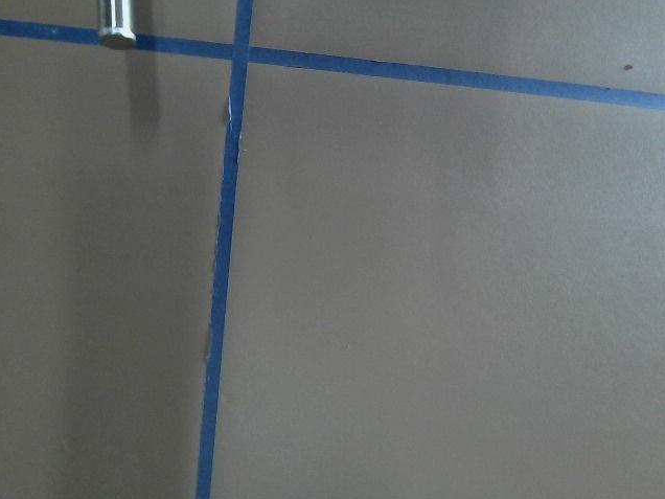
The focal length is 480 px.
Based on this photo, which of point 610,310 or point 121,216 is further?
point 610,310

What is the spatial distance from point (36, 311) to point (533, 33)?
37.9 cm

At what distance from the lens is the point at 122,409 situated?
0.33 metres

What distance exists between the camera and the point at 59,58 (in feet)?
1.01

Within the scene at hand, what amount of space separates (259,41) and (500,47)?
160 millimetres

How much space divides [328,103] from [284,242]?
0.10 m

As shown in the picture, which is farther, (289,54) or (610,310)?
(610,310)

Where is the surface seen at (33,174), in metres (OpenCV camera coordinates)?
(-0.193, -0.049, 0.312)

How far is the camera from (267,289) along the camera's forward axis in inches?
12.82

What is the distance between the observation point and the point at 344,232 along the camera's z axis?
1.069 ft

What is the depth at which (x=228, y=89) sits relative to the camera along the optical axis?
0.32m

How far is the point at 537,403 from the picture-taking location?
341 mm

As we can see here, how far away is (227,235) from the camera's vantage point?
32.2 centimetres

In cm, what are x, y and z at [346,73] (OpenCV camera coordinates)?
(0.9, -11.6, 31.9)

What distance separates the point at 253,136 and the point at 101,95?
0.328 feet

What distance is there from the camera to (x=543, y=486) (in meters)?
0.35

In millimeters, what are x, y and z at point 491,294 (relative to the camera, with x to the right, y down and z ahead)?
(110, 31, 334)

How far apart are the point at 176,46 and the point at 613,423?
397 mm

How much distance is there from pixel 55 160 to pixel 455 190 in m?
0.26

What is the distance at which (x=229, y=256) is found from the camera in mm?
323
